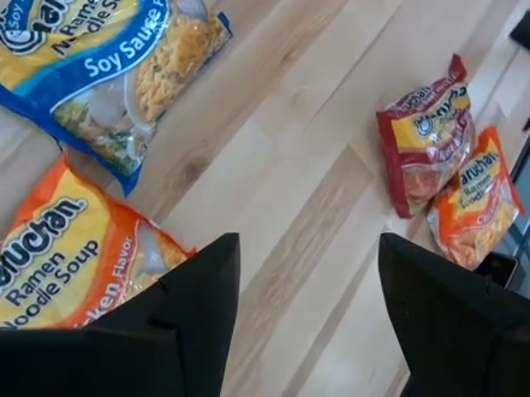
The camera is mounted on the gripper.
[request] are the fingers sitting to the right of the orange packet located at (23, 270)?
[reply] yep
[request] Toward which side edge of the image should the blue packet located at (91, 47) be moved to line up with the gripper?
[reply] right
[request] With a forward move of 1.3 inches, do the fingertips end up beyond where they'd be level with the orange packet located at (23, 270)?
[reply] nope
